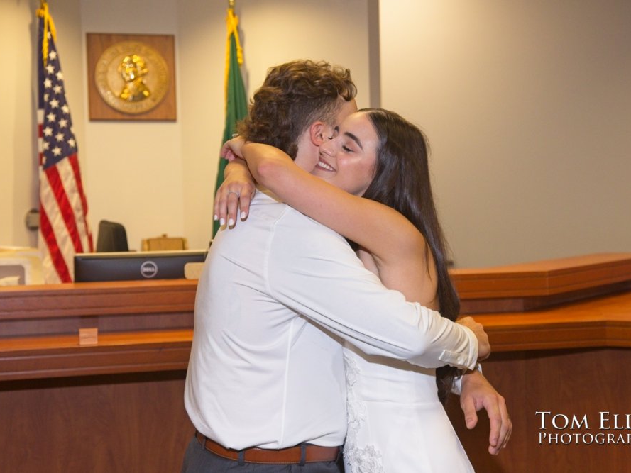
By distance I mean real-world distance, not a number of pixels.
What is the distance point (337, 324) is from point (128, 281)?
1.64m

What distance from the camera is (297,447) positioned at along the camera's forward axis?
1.44 metres

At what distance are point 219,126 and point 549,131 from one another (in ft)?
9.72

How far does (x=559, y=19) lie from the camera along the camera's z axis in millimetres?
5275

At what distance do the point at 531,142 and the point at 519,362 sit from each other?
2.80 meters

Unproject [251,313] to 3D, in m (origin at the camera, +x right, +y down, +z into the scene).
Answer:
(-0.11, 0.14, 1.41)

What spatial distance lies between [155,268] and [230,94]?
371 centimetres

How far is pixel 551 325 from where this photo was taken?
2661 millimetres

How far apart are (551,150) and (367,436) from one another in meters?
4.18

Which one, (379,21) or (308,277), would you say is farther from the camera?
(379,21)

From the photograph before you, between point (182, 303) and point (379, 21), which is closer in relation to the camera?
point (182, 303)

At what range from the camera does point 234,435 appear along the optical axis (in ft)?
4.66

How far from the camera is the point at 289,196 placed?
144 cm

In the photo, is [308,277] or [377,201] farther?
[377,201]

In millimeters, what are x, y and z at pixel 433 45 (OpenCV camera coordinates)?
(773, -1252, 5205)

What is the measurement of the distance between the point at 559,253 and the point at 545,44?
1407 millimetres

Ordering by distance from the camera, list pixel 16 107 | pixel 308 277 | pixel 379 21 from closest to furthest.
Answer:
pixel 308 277, pixel 379 21, pixel 16 107

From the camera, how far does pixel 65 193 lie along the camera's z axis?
6169 mm

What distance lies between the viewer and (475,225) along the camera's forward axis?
5.31 m

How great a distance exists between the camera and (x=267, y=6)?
22.3ft

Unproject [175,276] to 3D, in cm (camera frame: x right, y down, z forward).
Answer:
(-52, 15, 295)

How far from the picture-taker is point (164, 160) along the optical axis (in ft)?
23.7

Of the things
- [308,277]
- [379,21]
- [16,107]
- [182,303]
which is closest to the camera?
[308,277]
